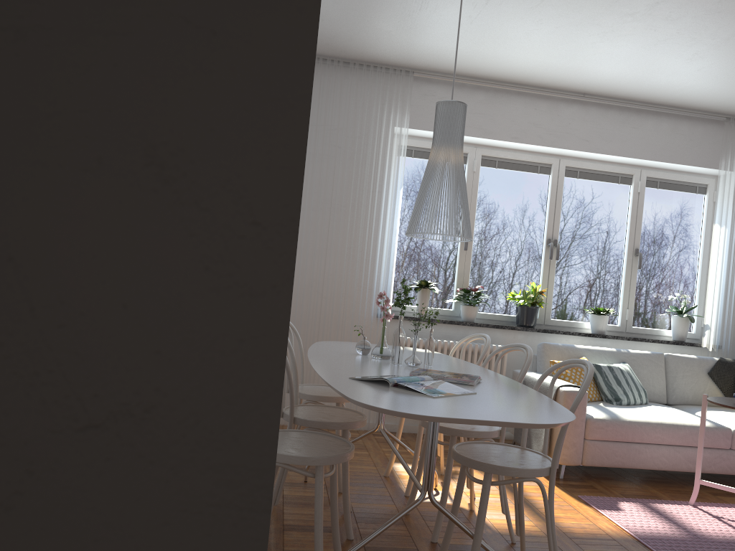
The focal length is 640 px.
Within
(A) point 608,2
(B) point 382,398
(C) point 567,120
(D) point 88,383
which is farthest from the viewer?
(C) point 567,120

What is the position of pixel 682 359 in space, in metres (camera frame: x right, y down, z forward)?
(2.53, 0.59, 5.11)

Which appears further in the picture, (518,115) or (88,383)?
(518,115)

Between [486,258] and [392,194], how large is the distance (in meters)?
1.07

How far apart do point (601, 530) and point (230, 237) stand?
136 inches

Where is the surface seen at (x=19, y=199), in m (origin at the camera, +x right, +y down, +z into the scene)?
(-0.17, -0.04, 0.31)

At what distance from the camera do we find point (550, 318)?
18.1 feet

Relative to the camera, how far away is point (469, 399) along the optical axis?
86.9 inches

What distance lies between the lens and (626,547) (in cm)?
307

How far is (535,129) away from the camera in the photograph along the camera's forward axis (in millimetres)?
5276

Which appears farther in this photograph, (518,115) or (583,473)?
(518,115)

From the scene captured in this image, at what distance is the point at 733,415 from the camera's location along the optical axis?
15.2 ft

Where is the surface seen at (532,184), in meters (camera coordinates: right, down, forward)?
(1.43, -0.89, 5.54)

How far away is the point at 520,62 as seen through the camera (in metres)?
4.71

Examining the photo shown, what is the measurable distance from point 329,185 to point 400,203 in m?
0.58

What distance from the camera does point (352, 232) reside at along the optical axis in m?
5.02

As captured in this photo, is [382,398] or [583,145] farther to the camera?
[583,145]

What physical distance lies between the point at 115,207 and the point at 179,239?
3cm

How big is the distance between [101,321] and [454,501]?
8.37 feet

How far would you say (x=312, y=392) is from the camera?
11.8 feet

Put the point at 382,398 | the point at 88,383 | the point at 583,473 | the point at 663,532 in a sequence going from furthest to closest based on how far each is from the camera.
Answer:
the point at 583,473 → the point at 663,532 → the point at 382,398 → the point at 88,383

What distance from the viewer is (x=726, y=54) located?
13.9 feet
